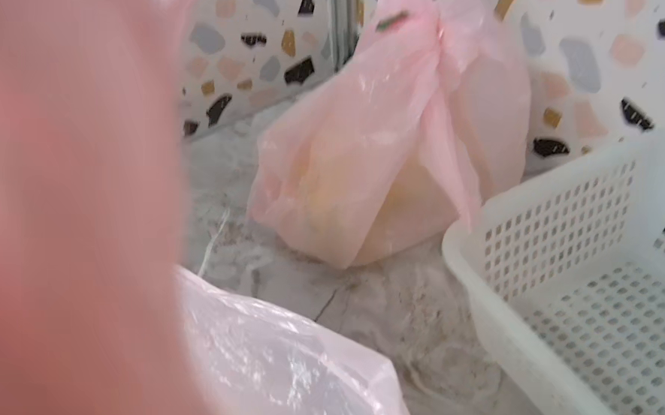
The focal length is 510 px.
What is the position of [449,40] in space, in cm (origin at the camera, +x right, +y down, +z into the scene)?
(8.9, -11.7, 43.0)

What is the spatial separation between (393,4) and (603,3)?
8.77 inches

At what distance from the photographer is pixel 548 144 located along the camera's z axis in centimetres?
63.8

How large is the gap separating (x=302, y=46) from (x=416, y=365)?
0.56m

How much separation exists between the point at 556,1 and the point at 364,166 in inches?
11.82

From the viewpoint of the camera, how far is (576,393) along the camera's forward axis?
0.29 metres

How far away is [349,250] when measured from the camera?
481 millimetres

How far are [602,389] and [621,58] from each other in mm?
305

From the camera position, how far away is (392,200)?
1.495ft

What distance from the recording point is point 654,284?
473 millimetres

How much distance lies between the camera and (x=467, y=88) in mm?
447

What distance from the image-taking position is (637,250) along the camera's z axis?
498mm

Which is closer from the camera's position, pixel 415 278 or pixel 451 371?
pixel 451 371

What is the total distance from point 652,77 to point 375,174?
296mm

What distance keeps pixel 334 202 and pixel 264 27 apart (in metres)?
0.43

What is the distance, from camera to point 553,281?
46.8cm

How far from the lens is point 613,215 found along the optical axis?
1.565 ft

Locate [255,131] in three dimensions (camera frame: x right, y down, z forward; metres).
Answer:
(-0.108, -0.090, 0.706)

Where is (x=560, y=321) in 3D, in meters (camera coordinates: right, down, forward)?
(0.199, 0.096, 0.448)
